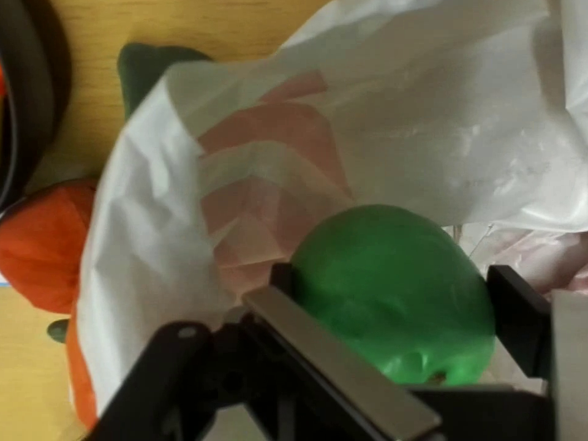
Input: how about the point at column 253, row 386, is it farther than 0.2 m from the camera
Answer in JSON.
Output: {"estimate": false}
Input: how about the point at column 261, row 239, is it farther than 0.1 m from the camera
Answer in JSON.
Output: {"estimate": true}
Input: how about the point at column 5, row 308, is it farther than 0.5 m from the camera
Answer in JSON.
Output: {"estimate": false}
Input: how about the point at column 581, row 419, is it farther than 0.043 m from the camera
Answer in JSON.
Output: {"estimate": true}
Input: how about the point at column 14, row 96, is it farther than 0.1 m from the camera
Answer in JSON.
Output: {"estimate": true}
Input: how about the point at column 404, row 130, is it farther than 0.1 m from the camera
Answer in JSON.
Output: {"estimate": true}
